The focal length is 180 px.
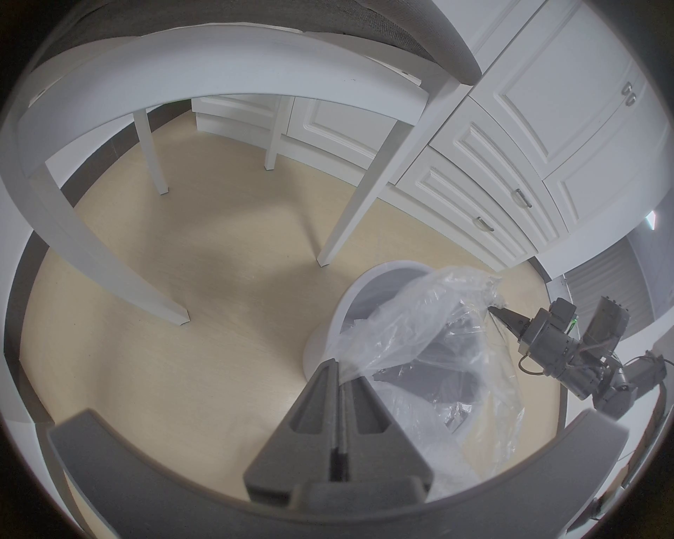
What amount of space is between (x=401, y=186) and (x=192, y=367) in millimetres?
753

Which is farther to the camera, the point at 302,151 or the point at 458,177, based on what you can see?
the point at 302,151

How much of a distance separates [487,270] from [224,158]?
49.77 inches

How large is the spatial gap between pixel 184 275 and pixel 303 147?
51.9 centimetres

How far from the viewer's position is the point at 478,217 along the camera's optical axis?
0.58m

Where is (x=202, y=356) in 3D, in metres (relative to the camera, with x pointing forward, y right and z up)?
(0.273, -0.251, -0.161)

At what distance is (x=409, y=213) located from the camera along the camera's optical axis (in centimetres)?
67.4

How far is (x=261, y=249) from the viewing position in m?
0.40

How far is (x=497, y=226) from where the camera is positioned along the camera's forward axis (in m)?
0.58

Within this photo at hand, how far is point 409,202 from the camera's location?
2.068 ft

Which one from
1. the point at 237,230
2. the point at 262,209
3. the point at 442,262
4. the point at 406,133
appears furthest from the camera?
the point at 442,262

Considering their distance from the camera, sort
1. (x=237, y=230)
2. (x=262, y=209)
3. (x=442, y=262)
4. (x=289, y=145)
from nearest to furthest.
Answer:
(x=237, y=230) → (x=262, y=209) → (x=289, y=145) → (x=442, y=262)

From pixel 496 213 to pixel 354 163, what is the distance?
56.5cm

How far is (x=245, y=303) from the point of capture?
345 mm

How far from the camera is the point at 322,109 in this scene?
411 millimetres

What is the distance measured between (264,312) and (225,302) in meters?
0.08

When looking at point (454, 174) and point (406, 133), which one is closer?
point (406, 133)

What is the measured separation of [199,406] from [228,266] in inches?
11.36

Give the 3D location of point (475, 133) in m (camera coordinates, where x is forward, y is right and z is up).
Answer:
(0.348, 0.385, 0.379)

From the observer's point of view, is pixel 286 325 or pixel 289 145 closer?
pixel 286 325

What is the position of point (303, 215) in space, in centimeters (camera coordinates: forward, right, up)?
(49.2, -9.2, 15.4)

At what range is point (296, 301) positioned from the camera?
38.6 cm

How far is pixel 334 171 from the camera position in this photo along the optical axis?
596mm
